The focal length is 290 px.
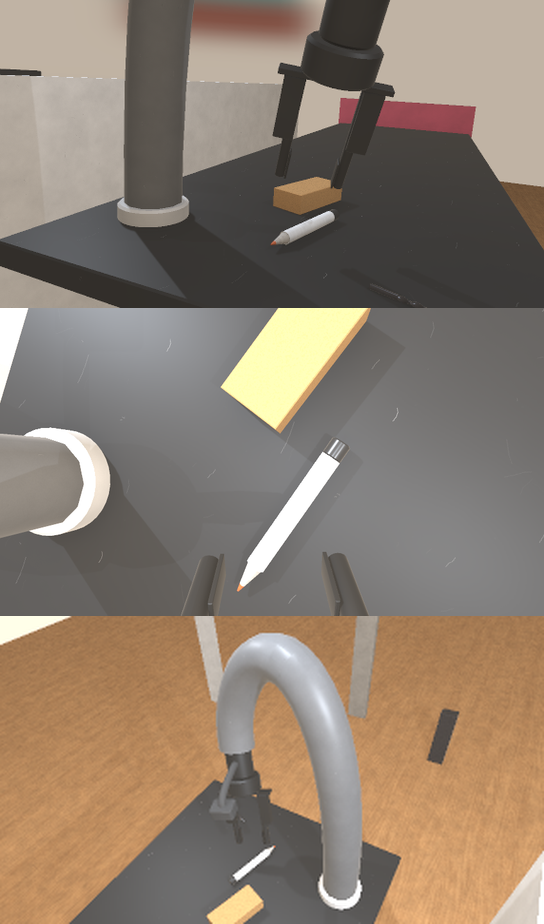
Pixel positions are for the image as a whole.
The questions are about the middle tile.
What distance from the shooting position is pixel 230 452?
9.15 inches

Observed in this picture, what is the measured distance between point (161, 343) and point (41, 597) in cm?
25.1

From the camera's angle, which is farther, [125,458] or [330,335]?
[125,458]

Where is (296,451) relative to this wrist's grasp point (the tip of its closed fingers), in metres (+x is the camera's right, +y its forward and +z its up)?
(0.019, 0.069, 0.063)

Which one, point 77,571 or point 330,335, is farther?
point 77,571

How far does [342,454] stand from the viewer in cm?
20.6

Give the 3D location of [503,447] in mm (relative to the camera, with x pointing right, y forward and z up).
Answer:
(164, 203, 10)

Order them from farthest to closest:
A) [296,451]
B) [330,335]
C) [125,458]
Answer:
[125,458], [296,451], [330,335]

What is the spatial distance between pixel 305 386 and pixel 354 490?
0.086 m

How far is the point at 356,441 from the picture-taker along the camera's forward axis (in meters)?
0.218

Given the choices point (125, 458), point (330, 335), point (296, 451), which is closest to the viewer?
point (330, 335)

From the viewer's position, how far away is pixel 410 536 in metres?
0.212

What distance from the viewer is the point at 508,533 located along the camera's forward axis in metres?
0.202

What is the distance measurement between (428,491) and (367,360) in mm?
108

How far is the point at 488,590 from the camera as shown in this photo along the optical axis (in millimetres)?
204

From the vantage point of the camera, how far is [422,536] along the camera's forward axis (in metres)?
0.210

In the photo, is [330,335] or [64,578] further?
[64,578]

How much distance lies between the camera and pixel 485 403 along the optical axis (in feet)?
0.671

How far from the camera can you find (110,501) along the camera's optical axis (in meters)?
0.248

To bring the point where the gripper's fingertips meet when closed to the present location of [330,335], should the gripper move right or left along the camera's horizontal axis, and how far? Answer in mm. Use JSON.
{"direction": "right", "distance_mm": 38}

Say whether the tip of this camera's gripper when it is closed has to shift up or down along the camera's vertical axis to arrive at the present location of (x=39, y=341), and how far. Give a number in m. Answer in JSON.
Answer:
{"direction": "up", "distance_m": 0.164}

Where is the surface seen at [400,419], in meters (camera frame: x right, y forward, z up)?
(0.095, 0.213, 0.032)

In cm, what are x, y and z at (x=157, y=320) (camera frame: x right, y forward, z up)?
(-9.7, 24.3, 12.0)

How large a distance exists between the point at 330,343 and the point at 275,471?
10.1 cm

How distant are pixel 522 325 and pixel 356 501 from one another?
0.169m

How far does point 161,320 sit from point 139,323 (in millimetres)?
21

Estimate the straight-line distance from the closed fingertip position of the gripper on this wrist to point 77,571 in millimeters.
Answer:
202
